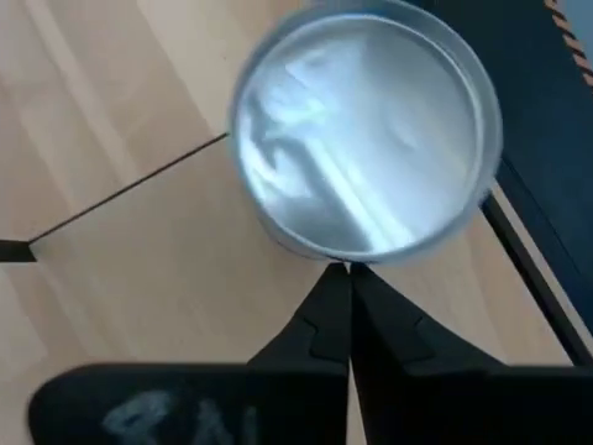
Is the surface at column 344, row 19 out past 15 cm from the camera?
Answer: no
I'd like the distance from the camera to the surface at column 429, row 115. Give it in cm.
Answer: 10.9
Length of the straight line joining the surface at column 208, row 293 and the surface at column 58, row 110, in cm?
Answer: 14.9
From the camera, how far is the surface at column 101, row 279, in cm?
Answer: 18.9
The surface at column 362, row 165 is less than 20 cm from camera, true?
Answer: yes
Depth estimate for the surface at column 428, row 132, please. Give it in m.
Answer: 0.109
